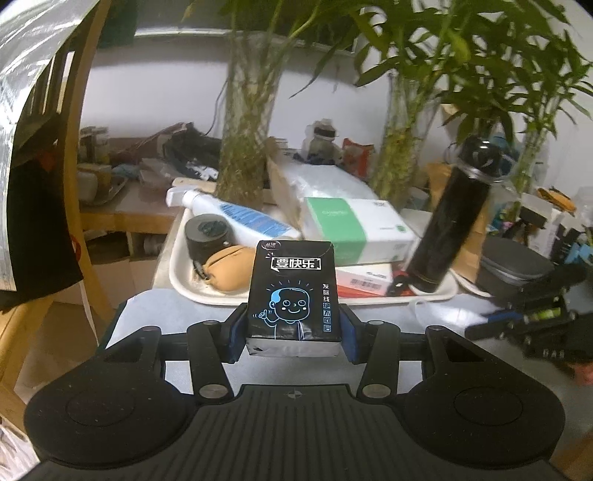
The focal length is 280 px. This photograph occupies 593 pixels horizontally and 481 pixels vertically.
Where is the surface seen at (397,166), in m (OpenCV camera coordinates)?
(0.172, -0.133, 0.423)

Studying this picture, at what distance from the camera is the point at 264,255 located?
15.8 cm

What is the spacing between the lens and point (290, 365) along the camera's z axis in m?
0.245

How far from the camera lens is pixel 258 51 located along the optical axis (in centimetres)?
30.0

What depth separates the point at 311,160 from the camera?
30.25 inches

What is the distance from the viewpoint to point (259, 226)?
0.360m

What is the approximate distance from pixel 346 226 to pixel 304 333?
214 mm

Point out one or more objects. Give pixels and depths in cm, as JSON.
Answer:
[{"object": "lotion bottle", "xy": [237, 214], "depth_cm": 37.2}, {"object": "cream tray", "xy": [178, 269], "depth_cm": 30.2}, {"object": "black tissue pack", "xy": [292, 292], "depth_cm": 14.1}, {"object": "tan pouch", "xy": [230, 269], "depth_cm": 29.1}, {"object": "black flask", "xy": [451, 218], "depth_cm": 32.9}]

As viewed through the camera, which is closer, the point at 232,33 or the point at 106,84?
the point at 232,33

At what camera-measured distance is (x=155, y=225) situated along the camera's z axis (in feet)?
1.904

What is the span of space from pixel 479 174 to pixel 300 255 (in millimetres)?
284

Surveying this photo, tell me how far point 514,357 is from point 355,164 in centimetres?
62.2

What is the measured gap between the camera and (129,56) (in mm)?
633

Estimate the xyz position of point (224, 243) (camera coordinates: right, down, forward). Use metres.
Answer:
(-0.083, -0.003, 0.325)

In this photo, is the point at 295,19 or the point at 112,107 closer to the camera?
the point at 295,19

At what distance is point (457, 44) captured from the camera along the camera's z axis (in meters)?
0.225

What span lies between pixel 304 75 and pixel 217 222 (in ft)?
2.330

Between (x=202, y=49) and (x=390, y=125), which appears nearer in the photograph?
(x=390, y=125)
